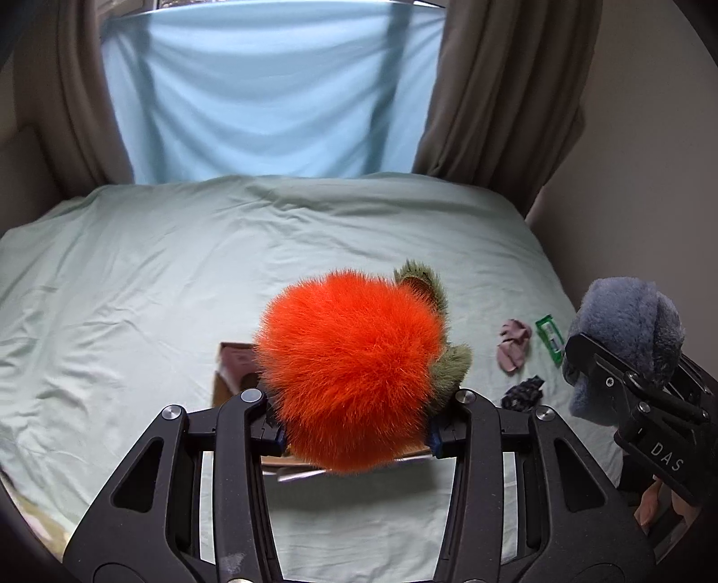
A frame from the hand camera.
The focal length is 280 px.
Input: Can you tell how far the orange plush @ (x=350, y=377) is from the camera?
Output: around 7.2 cm
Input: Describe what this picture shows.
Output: A gripper holds a fluffy orange and green item above a bed with a pale green sheet, while another gripper at the right holds something soft and grey, and a box and a few small items lie on the bed.
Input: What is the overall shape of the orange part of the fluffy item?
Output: Roughly round, like a ball
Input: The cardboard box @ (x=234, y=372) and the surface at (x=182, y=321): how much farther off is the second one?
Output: around 7.9 cm
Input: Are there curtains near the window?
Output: Yes, curtains hang on both sides of the window.
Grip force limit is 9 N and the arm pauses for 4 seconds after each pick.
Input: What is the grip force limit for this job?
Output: The grip force limit is 9 N.
